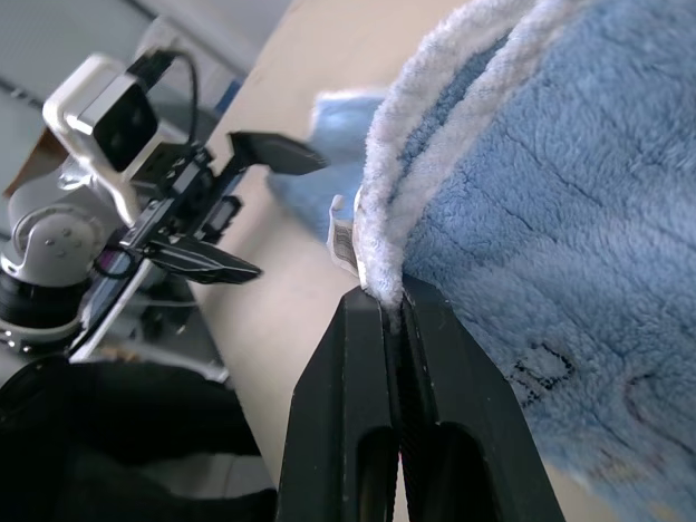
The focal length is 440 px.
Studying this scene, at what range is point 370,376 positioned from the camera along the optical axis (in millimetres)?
65

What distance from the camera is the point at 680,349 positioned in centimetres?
8.1

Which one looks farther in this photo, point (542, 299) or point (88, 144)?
point (88, 144)

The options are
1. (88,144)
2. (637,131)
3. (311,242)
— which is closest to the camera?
(637,131)

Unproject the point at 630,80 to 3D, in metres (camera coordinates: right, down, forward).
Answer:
(0.052, -0.033, 0.080)

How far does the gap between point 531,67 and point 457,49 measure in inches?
0.58

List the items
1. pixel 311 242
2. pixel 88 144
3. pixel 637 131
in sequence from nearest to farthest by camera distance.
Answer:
pixel 637 131, pixel 88 144, pixel 311 242

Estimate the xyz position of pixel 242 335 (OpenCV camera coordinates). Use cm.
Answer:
(-8.2, 5.8, 34.2)

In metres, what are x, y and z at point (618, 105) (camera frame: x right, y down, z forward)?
(0.050, -0.029, 0.081)

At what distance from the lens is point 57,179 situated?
29.3cm

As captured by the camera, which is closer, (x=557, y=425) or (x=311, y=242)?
(x=557, y=425)

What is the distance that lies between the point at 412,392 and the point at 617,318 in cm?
4.8

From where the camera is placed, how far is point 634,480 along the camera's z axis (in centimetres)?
8.8

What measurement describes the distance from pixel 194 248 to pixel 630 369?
0.663 ft

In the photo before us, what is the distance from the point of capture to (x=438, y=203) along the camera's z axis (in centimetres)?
9.4

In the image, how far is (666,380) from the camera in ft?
0.269

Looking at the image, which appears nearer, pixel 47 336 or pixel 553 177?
pixel 553 177

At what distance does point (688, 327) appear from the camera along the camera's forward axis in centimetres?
8.0

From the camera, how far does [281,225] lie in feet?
1.192

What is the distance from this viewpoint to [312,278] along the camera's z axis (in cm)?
30.1

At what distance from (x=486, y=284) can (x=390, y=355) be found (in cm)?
3.5

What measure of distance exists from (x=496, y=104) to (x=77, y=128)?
0.212 meters

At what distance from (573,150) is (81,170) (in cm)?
30.4
